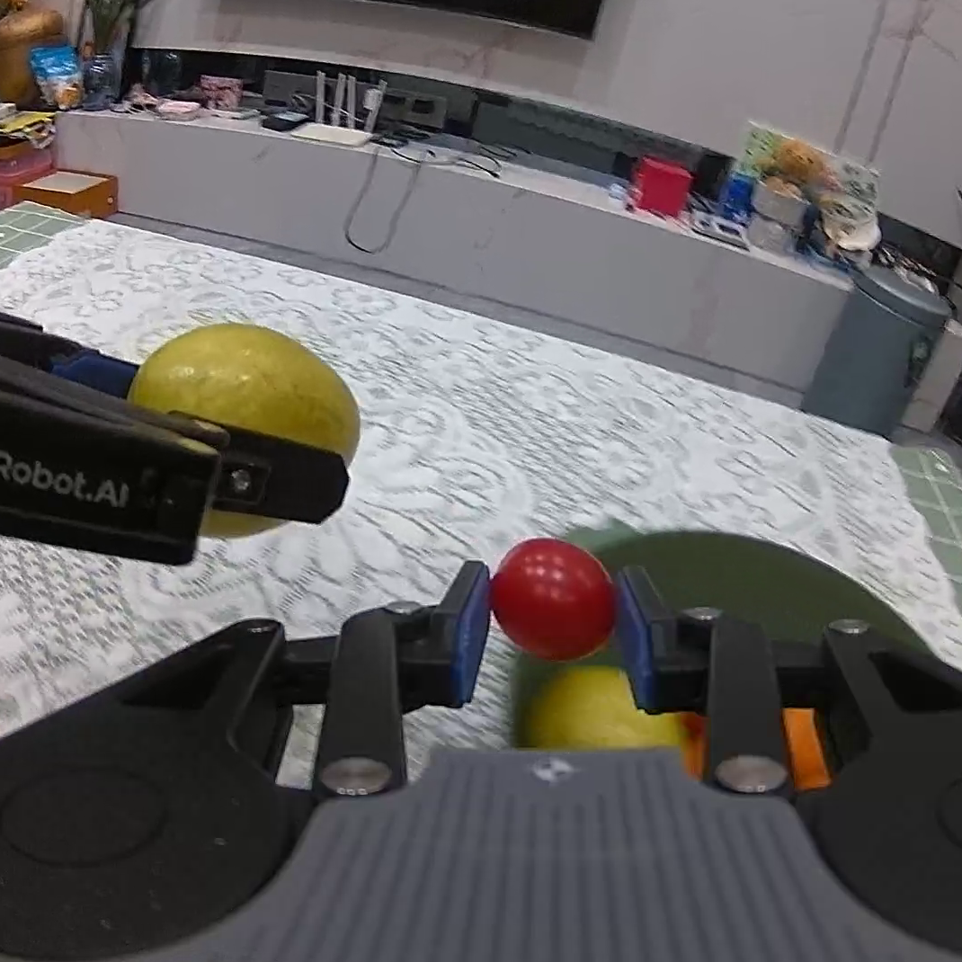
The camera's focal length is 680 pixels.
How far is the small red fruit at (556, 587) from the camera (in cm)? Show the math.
True size ≈ 2.5 cm
Edges: (539, 658), (568, 543)
Apparent size = sqrt((568 - 539)^2 + (658 - 543)^2) = 119 px
Depth = focal length * true size / apparent size = 680 * 2.5 / 119 = 14.3 cm
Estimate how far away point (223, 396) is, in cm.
14.8
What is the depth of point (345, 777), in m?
0.06
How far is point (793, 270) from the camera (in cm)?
152.5
